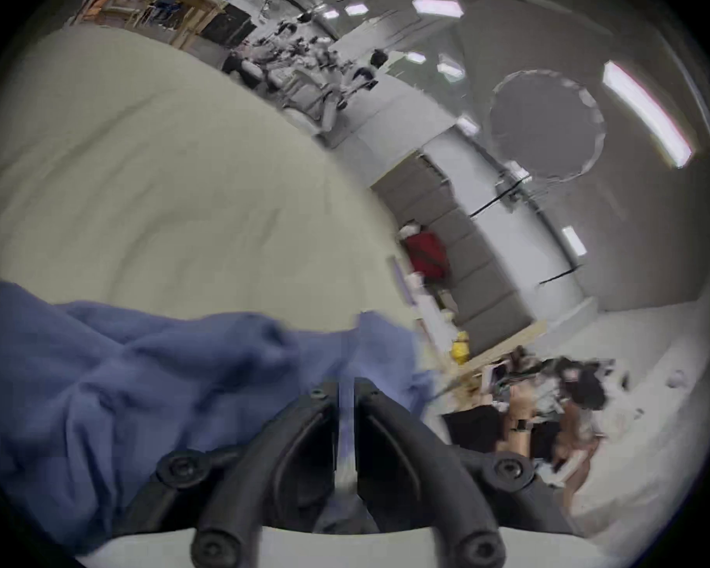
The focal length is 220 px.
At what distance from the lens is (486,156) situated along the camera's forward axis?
5.567m

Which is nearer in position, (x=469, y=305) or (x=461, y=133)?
(x=469, y=305)

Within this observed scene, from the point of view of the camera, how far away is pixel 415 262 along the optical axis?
0.863 metres

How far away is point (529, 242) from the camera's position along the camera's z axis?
546.7 cm

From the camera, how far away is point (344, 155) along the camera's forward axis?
9.557 ft

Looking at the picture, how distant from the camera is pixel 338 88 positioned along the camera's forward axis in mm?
1639

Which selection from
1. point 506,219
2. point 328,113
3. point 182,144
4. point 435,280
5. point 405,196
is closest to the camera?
point 182,144

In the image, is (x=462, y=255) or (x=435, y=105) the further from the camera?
(x=435, y=105)

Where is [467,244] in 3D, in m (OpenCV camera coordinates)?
(0.504, -0.176, 0.897)

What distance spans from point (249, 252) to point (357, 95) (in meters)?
4.099

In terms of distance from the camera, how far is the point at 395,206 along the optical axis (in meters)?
1.148

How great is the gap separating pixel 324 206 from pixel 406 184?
34.25 inches

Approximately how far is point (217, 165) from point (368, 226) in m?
0.499

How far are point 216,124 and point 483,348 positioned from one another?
42.18 inches

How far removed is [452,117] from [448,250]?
2460mm

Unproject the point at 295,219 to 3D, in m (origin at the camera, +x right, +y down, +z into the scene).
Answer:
(-0.090, -0.097, 0.316)

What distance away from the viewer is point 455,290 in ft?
2.918

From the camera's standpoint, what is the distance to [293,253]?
0.870 feet

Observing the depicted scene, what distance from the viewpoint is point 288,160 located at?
43.5 centimetres

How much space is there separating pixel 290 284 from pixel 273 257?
0.115ft

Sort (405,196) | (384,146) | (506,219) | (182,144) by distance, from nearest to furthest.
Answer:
(182,144)
(405,196)
(384,146)
(506,219)

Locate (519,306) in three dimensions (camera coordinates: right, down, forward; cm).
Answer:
(67.0, 9.1, 73.3)

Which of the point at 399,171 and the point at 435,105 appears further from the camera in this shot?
the point at 435,105
